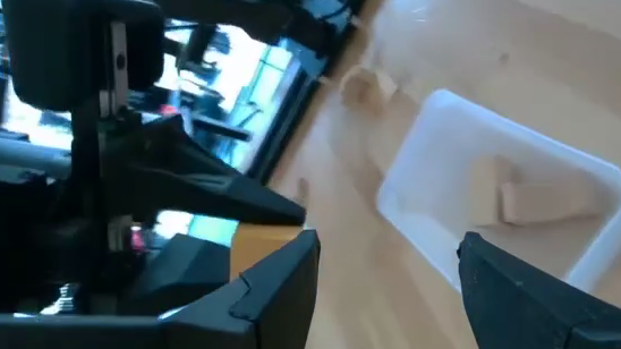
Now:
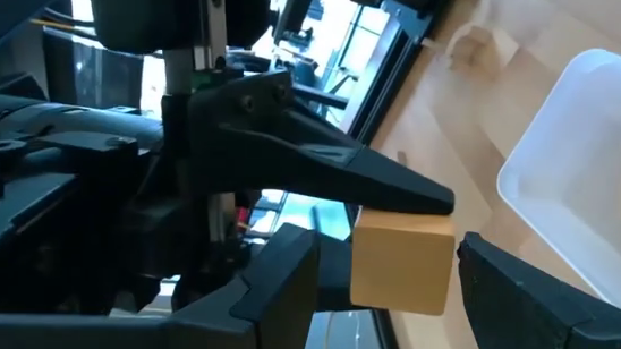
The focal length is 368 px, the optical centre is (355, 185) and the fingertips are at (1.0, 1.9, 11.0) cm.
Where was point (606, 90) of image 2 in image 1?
[454, 123]
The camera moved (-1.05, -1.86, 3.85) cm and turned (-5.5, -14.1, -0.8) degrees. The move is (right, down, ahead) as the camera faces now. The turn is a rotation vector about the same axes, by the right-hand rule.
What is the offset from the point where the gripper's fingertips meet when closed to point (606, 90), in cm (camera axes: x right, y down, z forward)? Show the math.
Match in image 1: (454, 123)
Lens distortion: too large to triangulate
Depth by eye: about 28.1 cm
Right of the camera: about 19.4 cm
Down from the camera: about -7.4 cm
Offset = (right, down, depth) - fingertips = (19.4, -7.4, 28.1) - (1.0, 1.9, 11.0) = (18.4, -9.3, 17.1) cm
Would closing now pinch that exact spot? no
